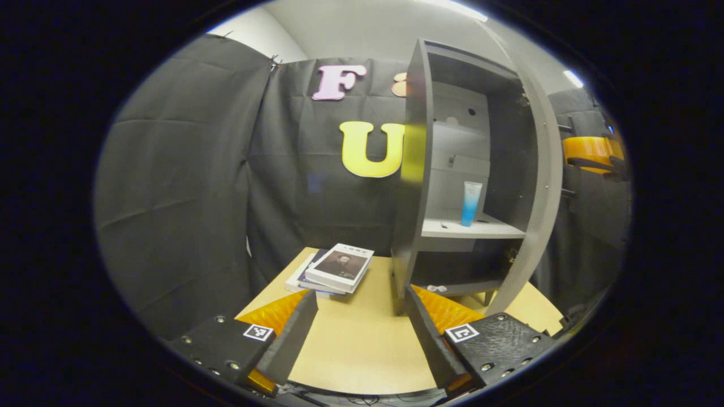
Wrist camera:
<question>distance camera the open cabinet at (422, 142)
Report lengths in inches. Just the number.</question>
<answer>15.1</answer>
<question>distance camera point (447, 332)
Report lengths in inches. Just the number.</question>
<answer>2.6</answer>
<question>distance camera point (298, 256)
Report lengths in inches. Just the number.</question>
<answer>33.8</answer>
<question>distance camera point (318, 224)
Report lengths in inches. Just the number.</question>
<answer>36.3</answer>
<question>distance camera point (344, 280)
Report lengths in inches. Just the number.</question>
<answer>21.3</answer>
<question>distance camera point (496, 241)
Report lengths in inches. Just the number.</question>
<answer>21.4</answer>
